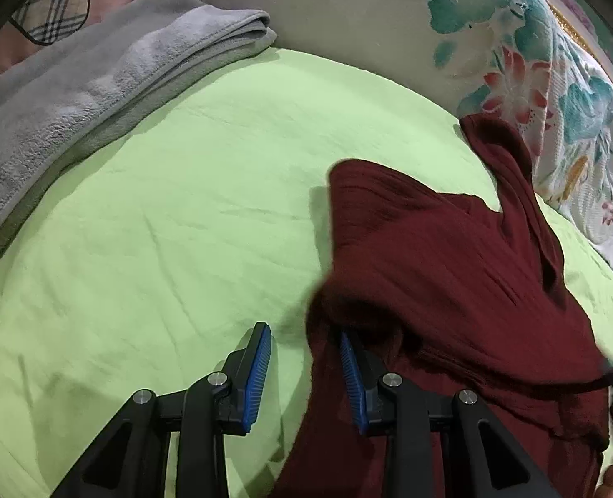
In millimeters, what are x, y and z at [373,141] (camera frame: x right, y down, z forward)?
(65, -106, 232)

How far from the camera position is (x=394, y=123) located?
0.265 metres

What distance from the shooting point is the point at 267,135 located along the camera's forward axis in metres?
0.203

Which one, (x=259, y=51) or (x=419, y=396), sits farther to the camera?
(x=259, y=51)

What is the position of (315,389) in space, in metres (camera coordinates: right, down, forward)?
(0.004, 0.066, 0.109)

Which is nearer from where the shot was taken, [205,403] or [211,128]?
[205,403]

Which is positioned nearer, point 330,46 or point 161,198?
point 161,198

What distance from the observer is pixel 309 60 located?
0.299m

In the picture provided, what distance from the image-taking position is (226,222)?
0.495ft

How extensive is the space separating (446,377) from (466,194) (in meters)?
0.171

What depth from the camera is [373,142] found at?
231 millimetres

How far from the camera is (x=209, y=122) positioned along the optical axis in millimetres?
199

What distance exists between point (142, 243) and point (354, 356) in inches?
5.03

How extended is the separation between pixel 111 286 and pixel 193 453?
107mm

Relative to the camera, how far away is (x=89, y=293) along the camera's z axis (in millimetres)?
103

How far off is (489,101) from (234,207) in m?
0.419

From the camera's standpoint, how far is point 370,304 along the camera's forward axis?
106 mm

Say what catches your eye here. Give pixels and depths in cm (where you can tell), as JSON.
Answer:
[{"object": "dark red crinkled cotton garment", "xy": [455, 277]}, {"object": "light green bedsheet", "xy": [164, 214], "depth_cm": 14.3}]
